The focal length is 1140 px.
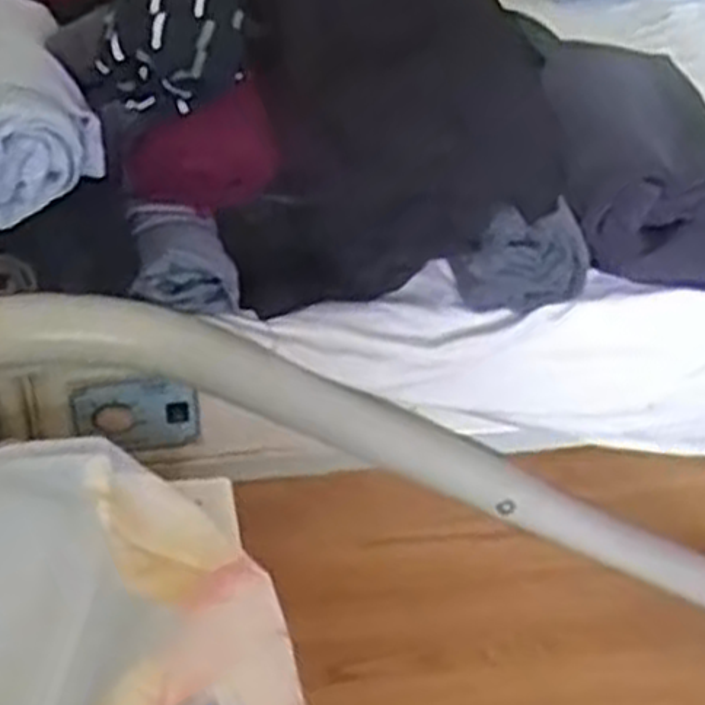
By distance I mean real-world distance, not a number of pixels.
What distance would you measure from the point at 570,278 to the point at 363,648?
0.49m

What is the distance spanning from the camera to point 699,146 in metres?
0.81

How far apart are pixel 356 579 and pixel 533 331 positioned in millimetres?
458

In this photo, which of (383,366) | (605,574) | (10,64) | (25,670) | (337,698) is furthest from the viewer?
(605,574)

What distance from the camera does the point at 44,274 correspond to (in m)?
0.67

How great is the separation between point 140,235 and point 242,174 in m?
0.07

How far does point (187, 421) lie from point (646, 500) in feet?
2.05

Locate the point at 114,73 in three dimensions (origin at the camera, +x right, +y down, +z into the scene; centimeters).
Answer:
(-14.2, -16.6, 66.6)

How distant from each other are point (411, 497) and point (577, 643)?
221 millimetres

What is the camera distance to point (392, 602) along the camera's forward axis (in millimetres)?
1145

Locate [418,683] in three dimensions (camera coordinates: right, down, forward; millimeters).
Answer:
(62, 315, 1093)

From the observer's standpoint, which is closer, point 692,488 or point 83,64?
point 83,64

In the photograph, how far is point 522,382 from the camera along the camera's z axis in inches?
31.40

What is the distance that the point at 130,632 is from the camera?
1.814 ft

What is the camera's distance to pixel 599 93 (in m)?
0.85

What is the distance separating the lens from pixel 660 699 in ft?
3.58

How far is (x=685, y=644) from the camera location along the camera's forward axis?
1.13 meters

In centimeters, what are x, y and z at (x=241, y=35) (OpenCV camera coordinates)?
(-6.9, -19.5, 69.2)

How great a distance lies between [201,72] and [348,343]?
200 mm

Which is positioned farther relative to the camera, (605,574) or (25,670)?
(605,574)

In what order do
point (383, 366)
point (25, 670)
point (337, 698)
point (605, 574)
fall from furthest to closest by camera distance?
point (605, 574)
point (337, 698)
point (383, 366)
point (25, 670)

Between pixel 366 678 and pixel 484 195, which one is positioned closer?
pixel 484 195

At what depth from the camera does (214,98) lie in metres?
0.69
